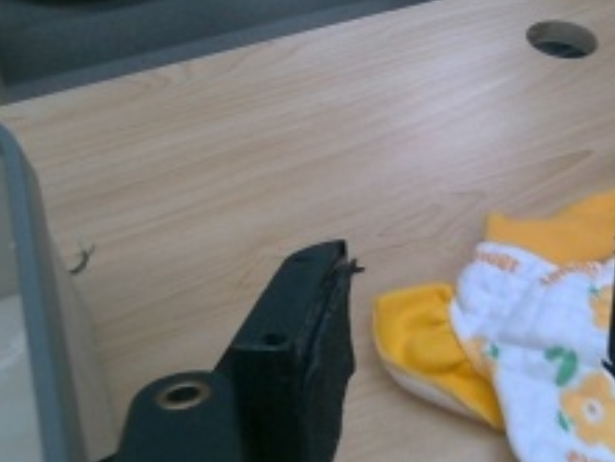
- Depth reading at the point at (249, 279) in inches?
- 11.0 inches
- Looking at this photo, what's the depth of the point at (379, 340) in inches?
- 9.3 inches
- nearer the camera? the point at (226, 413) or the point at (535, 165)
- the point at (226, 413)
